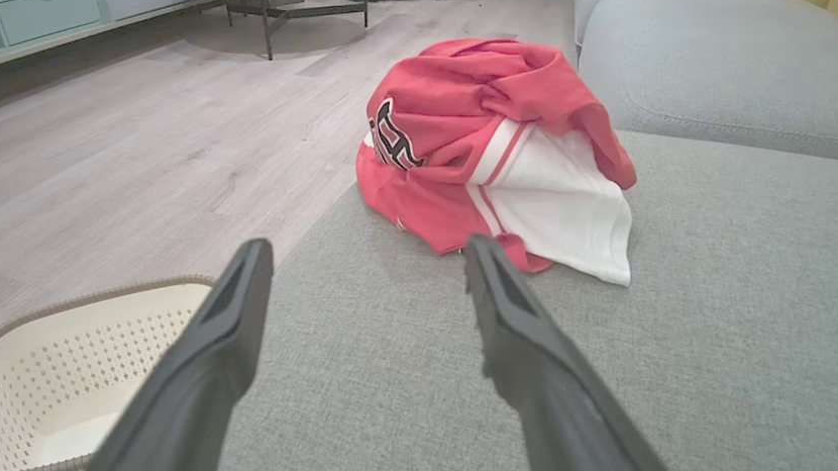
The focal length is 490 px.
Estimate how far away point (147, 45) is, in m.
2.30
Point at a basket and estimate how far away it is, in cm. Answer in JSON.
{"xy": [53, 360], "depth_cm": 63.3}
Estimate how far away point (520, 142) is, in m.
0.30
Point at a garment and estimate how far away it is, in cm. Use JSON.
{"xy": [488, 137], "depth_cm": 30.1}
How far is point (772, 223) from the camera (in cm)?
34.3
